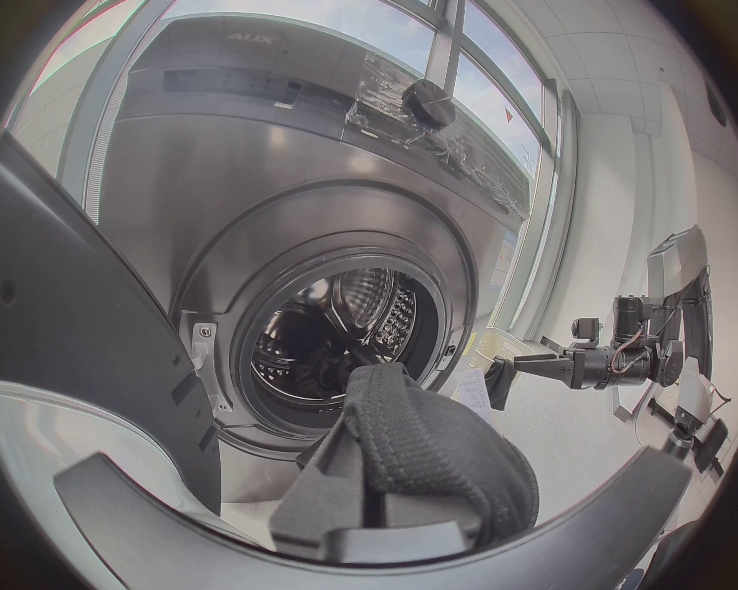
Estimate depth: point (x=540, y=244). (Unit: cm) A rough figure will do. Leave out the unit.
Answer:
151
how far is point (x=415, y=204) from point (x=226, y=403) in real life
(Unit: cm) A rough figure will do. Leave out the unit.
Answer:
33
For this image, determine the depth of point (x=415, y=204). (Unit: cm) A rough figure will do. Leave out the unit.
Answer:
21
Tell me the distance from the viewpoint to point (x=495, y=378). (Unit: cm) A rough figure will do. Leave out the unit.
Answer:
58
